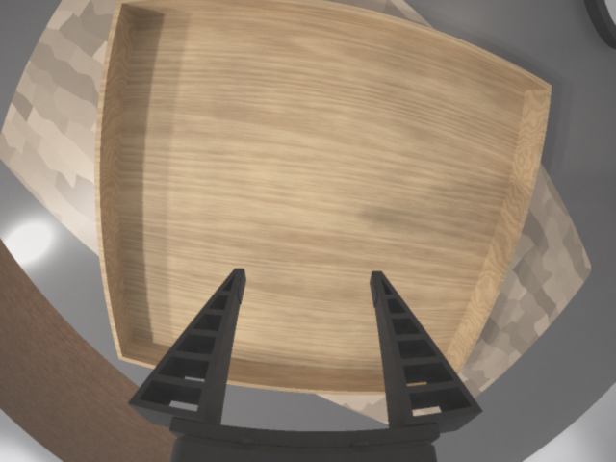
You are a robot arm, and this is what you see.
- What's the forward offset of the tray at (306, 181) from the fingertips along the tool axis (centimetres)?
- 7.1 centimetres.
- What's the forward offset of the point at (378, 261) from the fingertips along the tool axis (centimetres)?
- 5.6 centimetres.
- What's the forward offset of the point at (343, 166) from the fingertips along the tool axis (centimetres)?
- 7.6 centimetres.
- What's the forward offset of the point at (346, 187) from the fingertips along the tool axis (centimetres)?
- 7.2 centimetres.
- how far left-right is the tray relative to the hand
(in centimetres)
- 0.2 centimetres to the left.
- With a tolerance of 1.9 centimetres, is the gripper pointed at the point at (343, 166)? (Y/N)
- N.
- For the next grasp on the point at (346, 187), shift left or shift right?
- Right.
